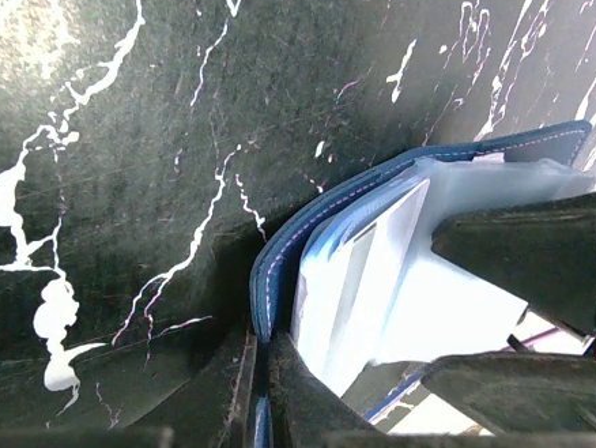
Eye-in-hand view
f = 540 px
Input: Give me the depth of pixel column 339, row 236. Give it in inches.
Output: 5.1 in.
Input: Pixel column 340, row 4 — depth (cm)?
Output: 11.1 cm.
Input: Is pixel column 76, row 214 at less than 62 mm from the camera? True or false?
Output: False.
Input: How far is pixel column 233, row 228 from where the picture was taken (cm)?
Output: 12.1 cm.
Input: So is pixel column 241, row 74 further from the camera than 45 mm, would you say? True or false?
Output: True.
